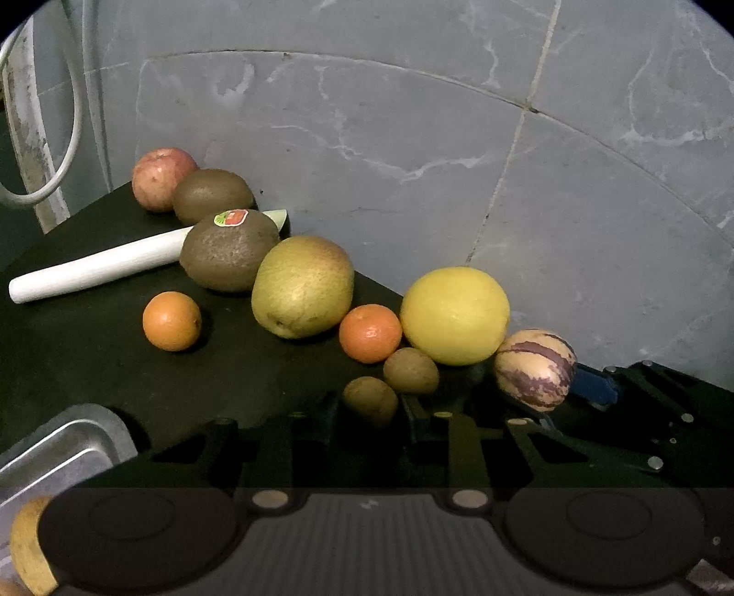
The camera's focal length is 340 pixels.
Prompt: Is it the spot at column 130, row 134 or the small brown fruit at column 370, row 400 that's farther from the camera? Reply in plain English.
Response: the spot at column 130, row 134

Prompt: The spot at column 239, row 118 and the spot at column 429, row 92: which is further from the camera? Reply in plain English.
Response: It's the spot at column 239, row 118.

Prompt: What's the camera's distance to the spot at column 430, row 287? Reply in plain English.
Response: The depth is 0.170 meters.

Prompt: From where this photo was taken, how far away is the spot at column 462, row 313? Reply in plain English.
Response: 0.165 meters from the camera.

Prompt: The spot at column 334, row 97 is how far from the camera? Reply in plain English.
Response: Its depth is about 0.167 meters.

